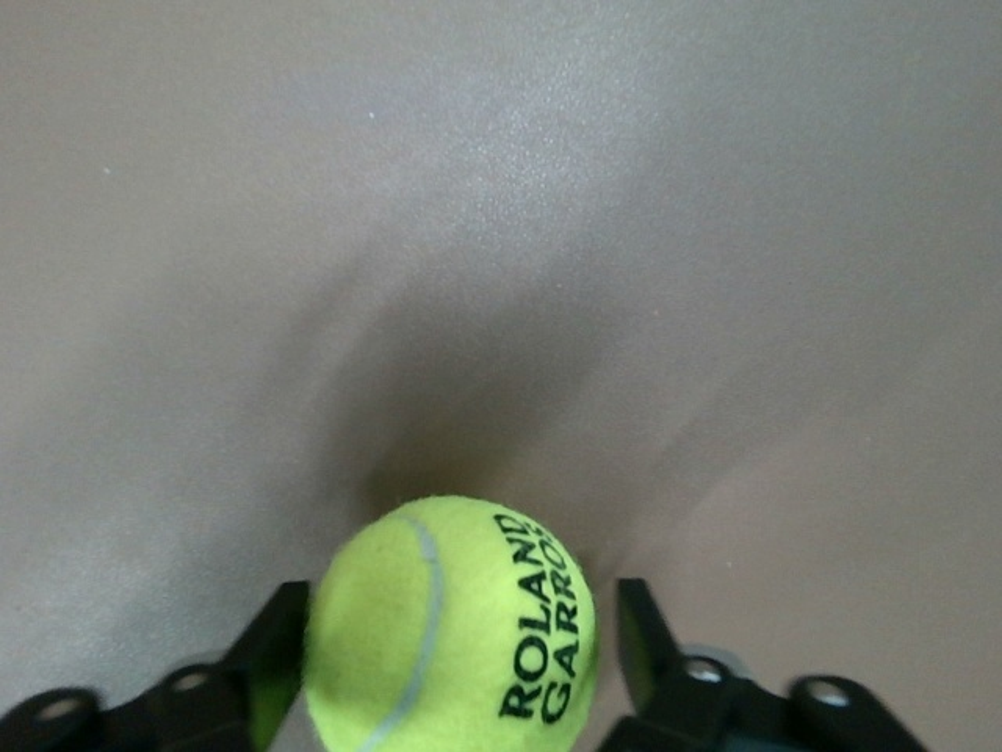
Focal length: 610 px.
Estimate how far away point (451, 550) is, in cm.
12.2
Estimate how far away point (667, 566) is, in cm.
18.2
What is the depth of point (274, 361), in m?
0.161
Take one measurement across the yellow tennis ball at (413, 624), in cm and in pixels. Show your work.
Actual size: about 6.2 cm
Opposite edges: (309, 624), (595, 624)
Apparent size = 595 - 309 = 286 px
